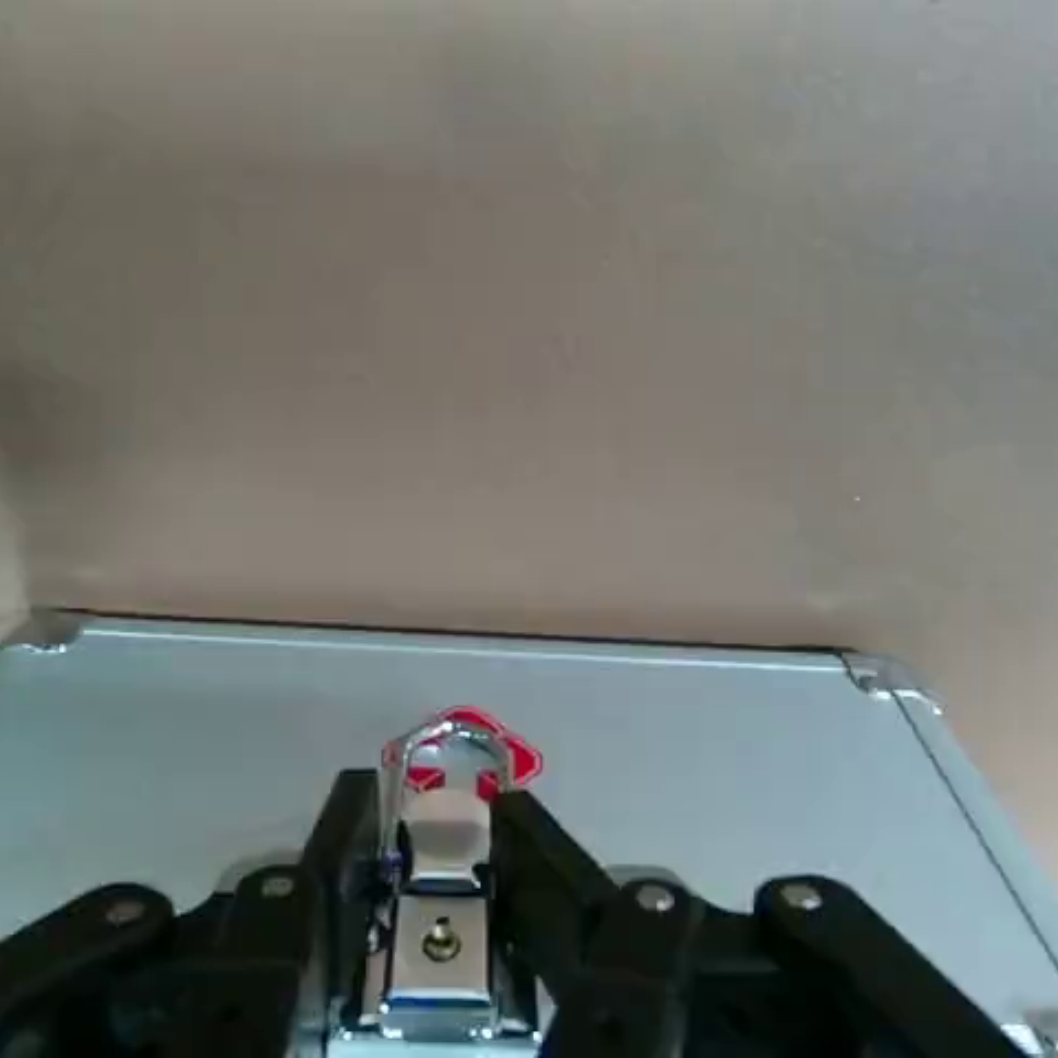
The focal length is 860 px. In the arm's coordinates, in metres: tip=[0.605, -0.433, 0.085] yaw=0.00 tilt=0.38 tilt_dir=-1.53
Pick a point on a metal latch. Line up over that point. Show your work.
Metal latch: pixel (441, 937)
Where the gripper would land: (447, 818)
Offset right in the image ≈ -0.001 m
Offset up in the image ≈ -0.004 m
Image right, in the arm's axes = (cos(yaw), sin(yaw)) = (cos(0.00), sin(0.00)) = (1.000, 0.000)
Image up, in the arm's axes = (-sin(yaw), cos(yaw)) = (0.000, 1.000)
Move = offset right * image right + offset up * image up = -0.001 * (1.000, 0.000) + (-0.004) * (0.000, 1.000) = (-0.001, -0.004) m
Target = tip + move = (0.605, -0.433) + (-0.001, -0.004) = (0.604, -0.437) m
Distance to move = sqrt((-0.001)^2 + (-0.004)^2) = 0.004 m
Lined up to begin with (within 0.02 m)? 0.004 < 0.02, so yes
